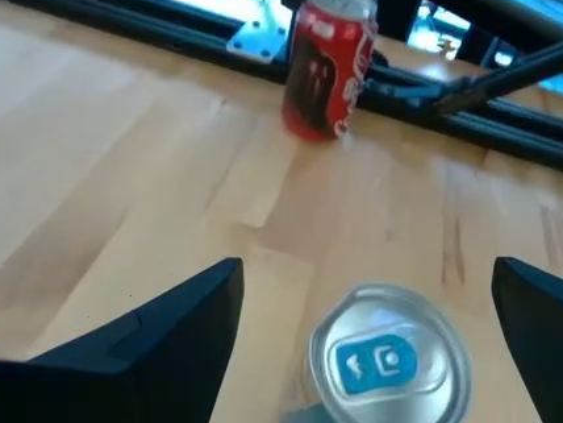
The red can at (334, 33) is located 0.254 m from the end effector's fingertips.
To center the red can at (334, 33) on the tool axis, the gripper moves 0.004 m to the left and 0.064 m up.
